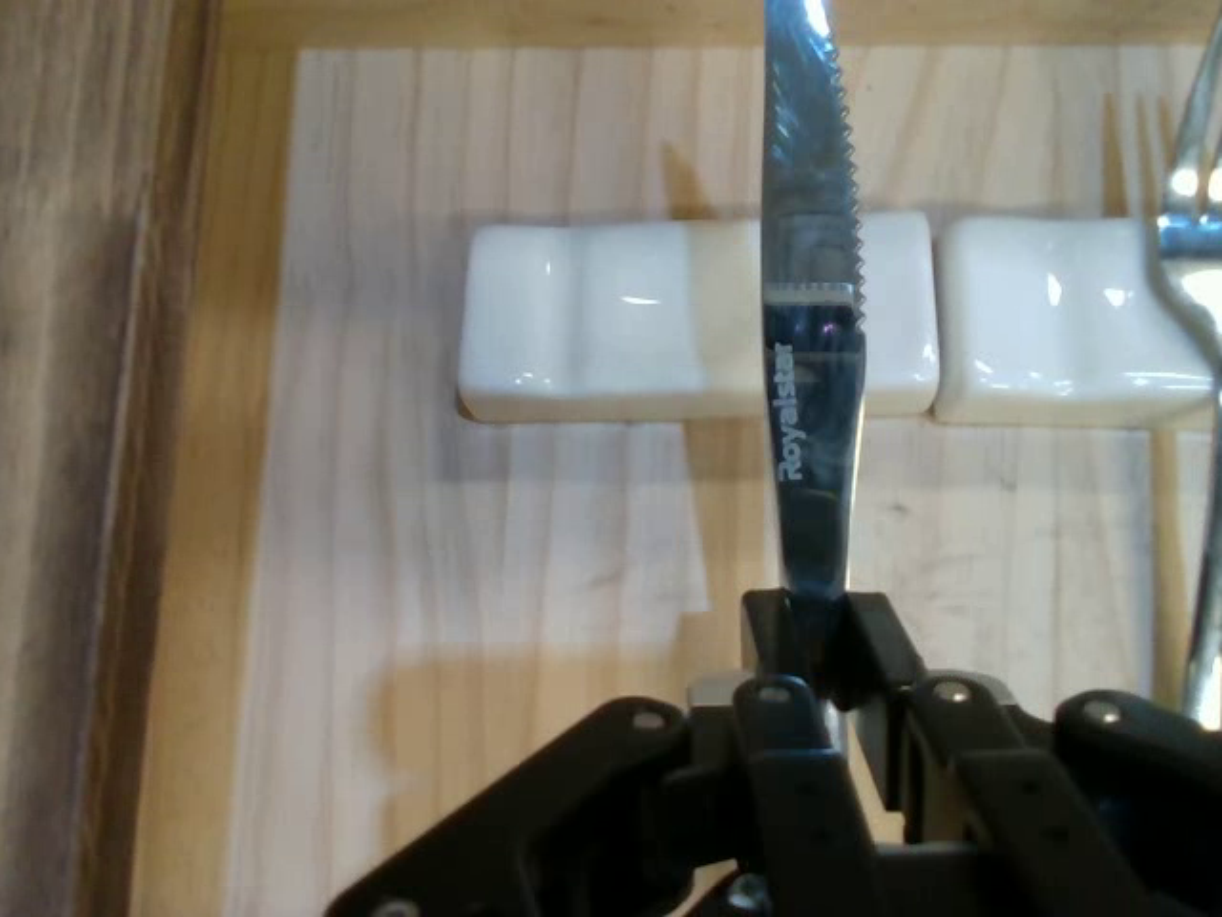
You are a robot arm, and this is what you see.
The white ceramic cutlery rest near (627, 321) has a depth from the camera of 26 cm.
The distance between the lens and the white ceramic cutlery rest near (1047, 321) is 25 cm.
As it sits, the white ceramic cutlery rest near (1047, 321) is 2 cm tall.
